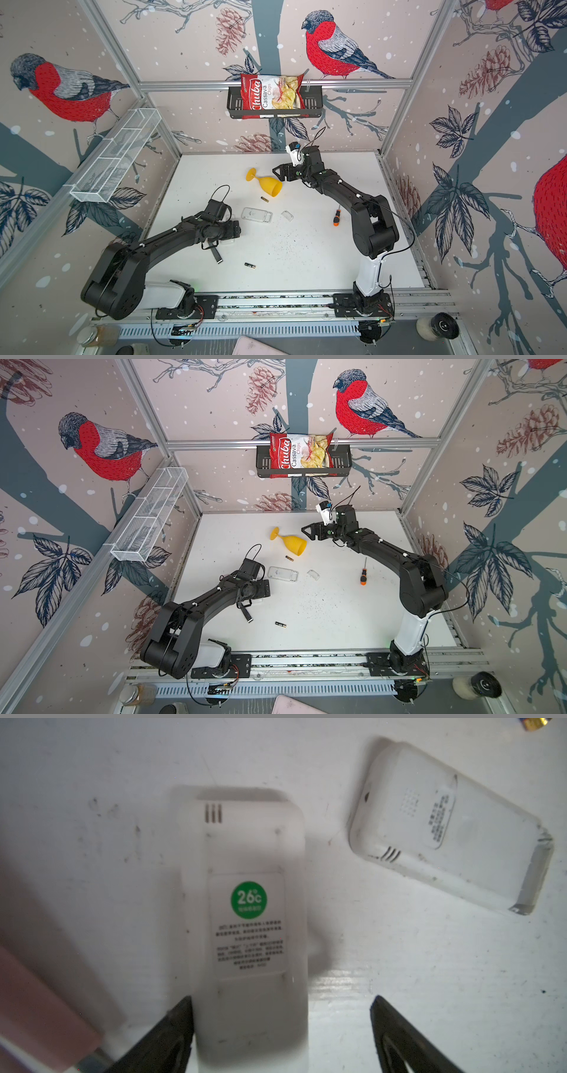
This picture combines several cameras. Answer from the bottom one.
Q: Q: lateral offset of the white remote control seen at (248, 890) from the end effector's fingertips. Report lengths in millimeters. Return JSON. Count right as positive.
A: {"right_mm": -13}
Q: Measure how far the white remote control seen at (248, 890) sits above or below the gripper's centerline in the wrist view. Report lengths in millimeters. Return JSON. Count up as positive.
A: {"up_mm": 52}
Q: How deep is the white remote control seen at (248, 890) relative to the fingertips, in the gripper's pointing direction in millimeters? Return JSON.
A: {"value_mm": 11}
